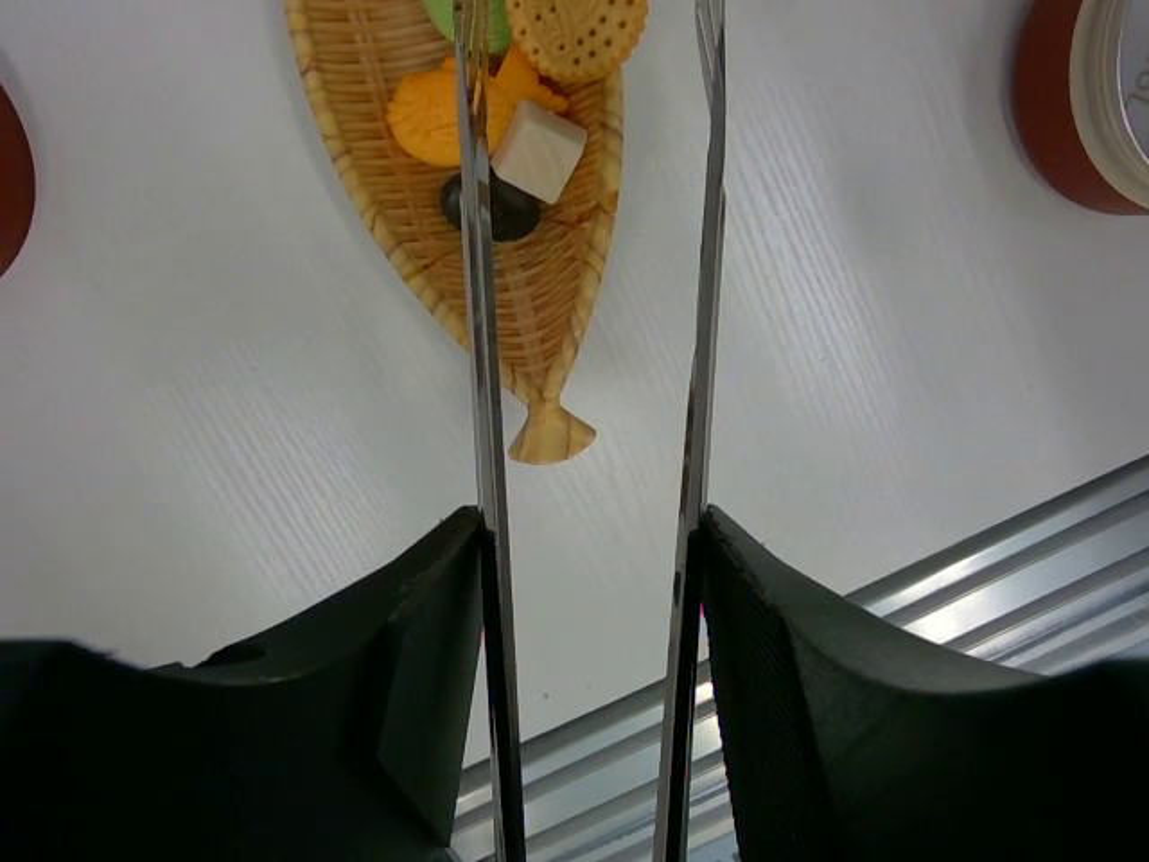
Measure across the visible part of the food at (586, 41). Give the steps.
Actual size ≈ 4.2 cm
Edges: (516, 41), (638, 41)
Apparent size = 638 - 516 = 122 px
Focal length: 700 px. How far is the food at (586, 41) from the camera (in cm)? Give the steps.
Distance = focal length * actual size / apparent size = 700 * 4.2 / 122 = 24.1 cm
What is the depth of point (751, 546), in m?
0.12
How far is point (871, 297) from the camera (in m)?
0.30
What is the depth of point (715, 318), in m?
0.30
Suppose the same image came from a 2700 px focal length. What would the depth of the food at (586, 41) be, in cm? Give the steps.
Distance = focal length * actual size / apparent size = 2700 * 4.2 / 122 = 93.0 cm
